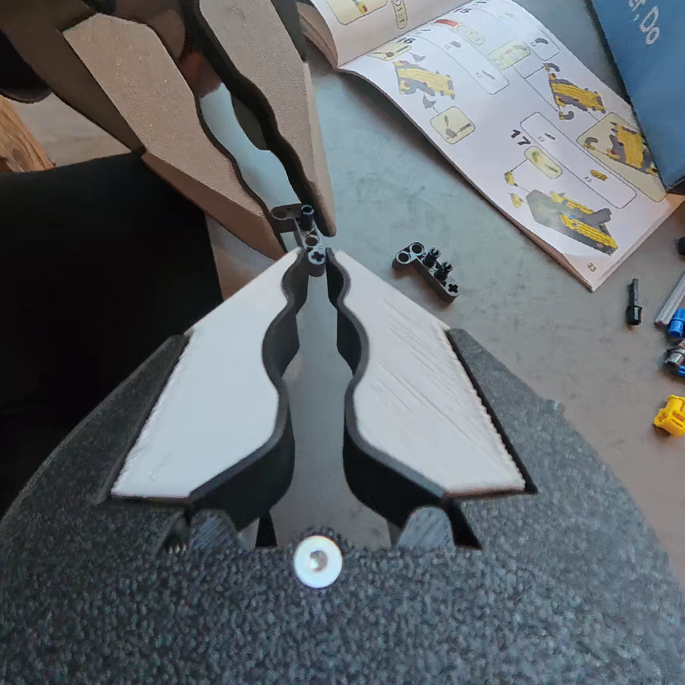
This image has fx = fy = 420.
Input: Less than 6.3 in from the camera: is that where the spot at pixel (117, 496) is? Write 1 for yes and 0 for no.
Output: 1
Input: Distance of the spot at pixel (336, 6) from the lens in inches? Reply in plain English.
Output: Roughly 8.4 in from the viewpoint.
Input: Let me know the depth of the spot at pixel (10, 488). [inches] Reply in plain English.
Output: Somewhere near 8.8 in.
